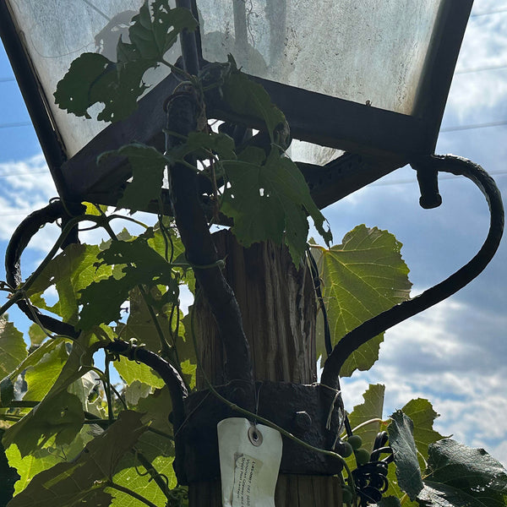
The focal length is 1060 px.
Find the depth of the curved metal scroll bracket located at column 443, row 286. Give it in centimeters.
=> roughly 103.8 cm
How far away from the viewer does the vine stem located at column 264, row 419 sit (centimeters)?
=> roughly 93.5 cm
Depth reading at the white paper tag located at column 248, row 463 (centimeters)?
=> roughly 92.5 cm
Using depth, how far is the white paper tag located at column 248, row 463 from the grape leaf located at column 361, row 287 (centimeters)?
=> roughly 35.2 cm
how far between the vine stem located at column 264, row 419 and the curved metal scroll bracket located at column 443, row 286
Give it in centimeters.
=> roughly 23.3 cm
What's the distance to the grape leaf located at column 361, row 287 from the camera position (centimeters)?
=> roughly 121.9 cm
